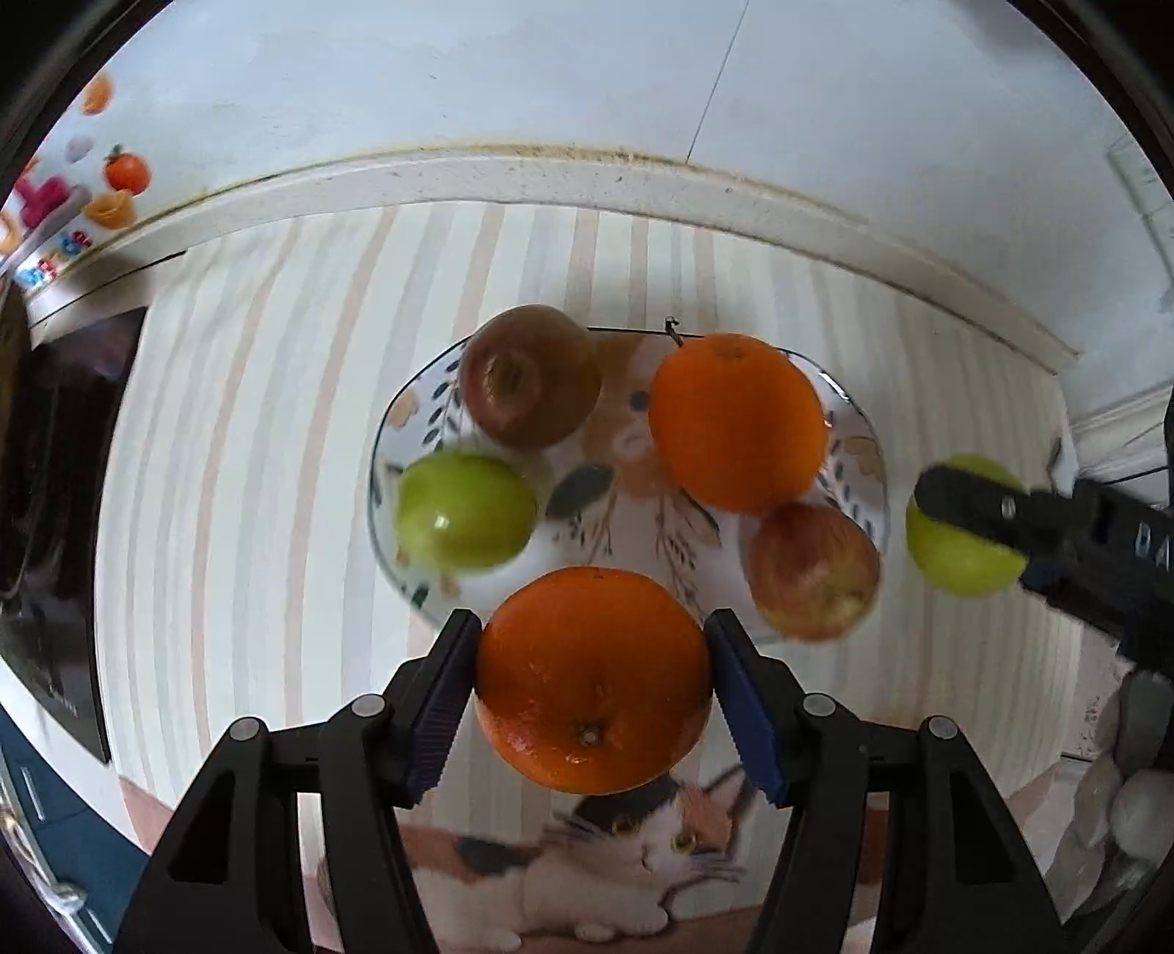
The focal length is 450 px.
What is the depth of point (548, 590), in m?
0.103
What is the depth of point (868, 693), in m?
0.229
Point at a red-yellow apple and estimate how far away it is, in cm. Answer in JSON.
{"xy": [813, 569], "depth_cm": 16.4}
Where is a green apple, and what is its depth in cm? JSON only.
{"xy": [464, 510], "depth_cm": 16.7}
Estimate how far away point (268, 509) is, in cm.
21.3
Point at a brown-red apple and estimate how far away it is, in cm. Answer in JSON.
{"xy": [530, 376], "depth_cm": 17.0}
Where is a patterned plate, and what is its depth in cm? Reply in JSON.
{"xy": [859, 440], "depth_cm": 22.8}
